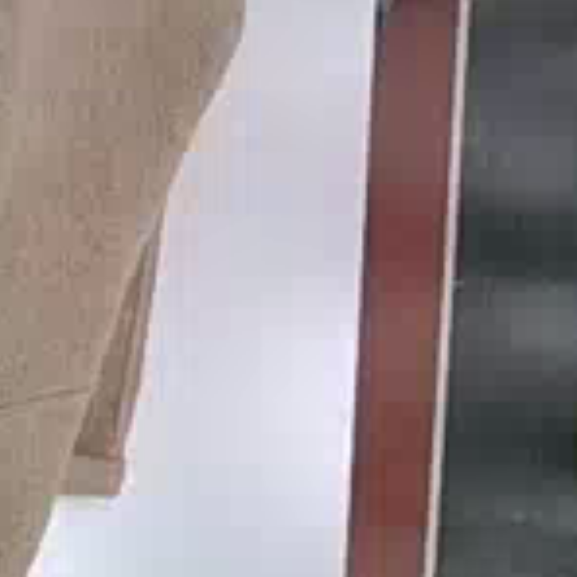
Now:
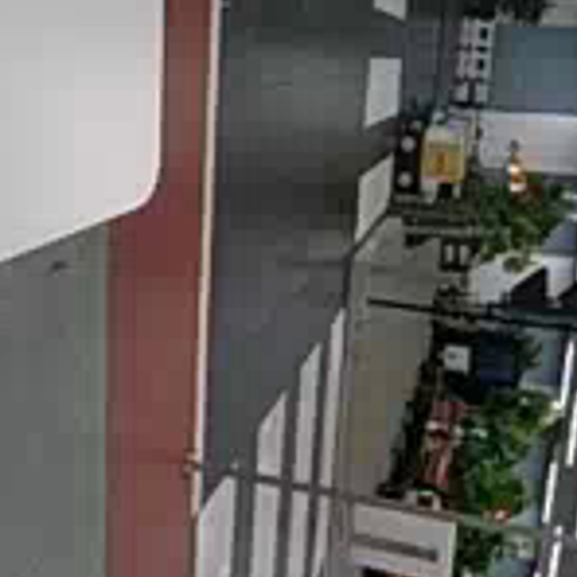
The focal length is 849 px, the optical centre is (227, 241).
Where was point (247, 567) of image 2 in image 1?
out of view
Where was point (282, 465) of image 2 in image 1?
out of view
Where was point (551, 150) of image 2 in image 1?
out of view
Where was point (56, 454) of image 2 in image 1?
out of view
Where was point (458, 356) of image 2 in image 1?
out of view
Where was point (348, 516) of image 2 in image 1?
out of view
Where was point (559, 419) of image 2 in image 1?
out of view
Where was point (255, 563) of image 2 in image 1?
out of view
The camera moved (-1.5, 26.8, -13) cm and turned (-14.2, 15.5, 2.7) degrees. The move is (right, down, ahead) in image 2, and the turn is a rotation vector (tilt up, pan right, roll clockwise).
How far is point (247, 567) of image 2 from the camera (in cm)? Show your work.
Same point in image 1: out of view, so can't triangulate
Depth ~ 456.0 cm
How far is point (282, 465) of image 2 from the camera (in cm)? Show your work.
Same point in image 1: out of view, so can't triangulate
Depth ~ 520.8 cm
